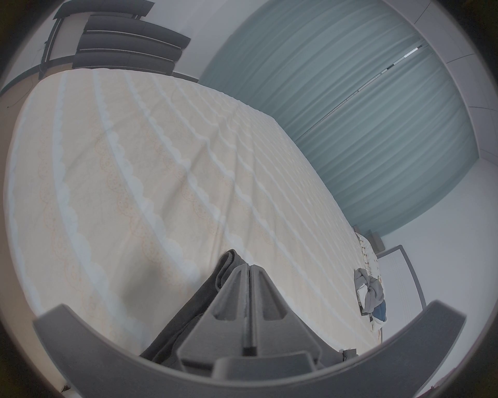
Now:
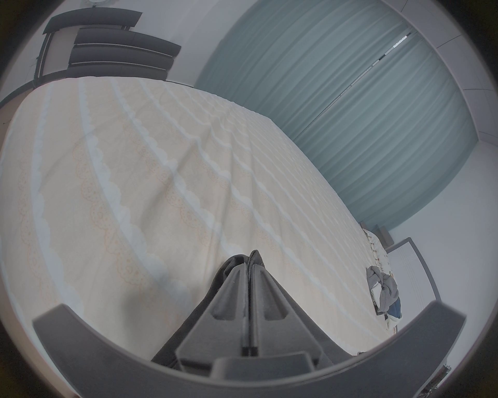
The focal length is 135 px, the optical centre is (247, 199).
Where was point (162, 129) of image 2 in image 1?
[175, 128]
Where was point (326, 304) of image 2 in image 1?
[311, 295]
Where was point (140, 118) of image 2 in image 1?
[155, 116]
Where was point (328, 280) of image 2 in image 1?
[315, 274]
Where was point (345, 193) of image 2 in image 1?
[341, 196]
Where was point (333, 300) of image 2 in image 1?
[318, 293]
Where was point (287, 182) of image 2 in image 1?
[284, 183]
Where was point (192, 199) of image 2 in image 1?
[202, 195]
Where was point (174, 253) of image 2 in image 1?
[188, 238]
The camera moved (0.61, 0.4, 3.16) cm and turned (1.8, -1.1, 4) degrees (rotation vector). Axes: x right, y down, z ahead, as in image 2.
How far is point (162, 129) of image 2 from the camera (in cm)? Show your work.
Match in image 1: (175, 128)
Lens distortion: too large to triangulate
Estimated depth ≈ 18.5 cm
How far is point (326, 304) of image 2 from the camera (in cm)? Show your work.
Match in image 1: (311, 295)
Lens distortion: too large to triangulate
Estimated depth ≈ 18.5 cm
